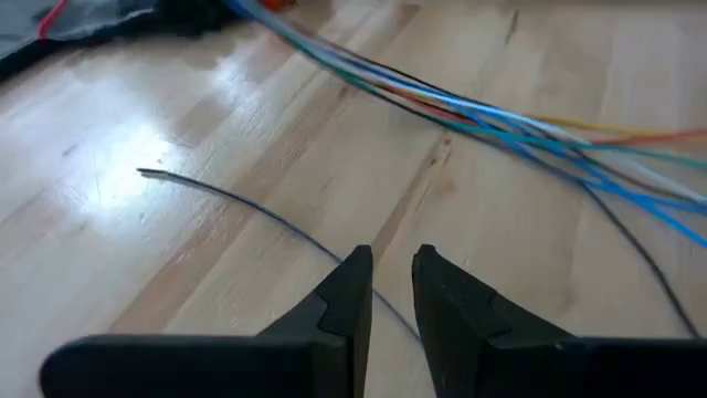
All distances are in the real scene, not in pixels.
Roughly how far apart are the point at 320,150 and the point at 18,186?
0.25 metres

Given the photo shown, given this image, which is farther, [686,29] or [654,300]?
[686,29]

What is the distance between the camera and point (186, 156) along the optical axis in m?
0.28

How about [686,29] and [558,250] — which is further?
[686,29]

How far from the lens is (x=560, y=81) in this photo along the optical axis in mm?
272

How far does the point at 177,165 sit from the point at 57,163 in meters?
0.12

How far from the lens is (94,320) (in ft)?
0.66

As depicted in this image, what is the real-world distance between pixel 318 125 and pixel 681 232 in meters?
0.23

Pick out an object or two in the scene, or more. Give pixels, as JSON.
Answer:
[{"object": "zip tie", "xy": [249, 203]}]

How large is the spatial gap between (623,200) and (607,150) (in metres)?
0.04

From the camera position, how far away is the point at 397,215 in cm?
21.6

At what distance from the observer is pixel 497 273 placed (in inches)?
7.23

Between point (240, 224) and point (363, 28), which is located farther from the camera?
point (363, 28)

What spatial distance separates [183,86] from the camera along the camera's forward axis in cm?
34.5

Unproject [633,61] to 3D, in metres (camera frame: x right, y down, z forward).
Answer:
(0.216, -0.109, 0.275)

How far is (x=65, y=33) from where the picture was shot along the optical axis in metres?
0.42

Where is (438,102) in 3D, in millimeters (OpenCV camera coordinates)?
(63, -77, 277)

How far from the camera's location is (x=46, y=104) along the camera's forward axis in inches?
14.33
